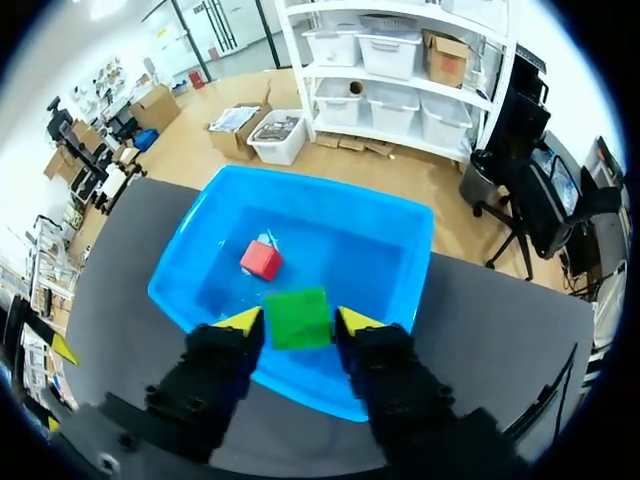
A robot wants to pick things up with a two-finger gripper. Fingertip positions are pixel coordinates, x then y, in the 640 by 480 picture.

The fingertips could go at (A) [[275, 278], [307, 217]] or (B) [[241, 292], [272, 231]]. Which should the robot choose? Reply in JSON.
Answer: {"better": "B", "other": "finger_hits_object"}

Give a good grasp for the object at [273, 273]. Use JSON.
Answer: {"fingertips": [[250, 297], [279, 233]]}

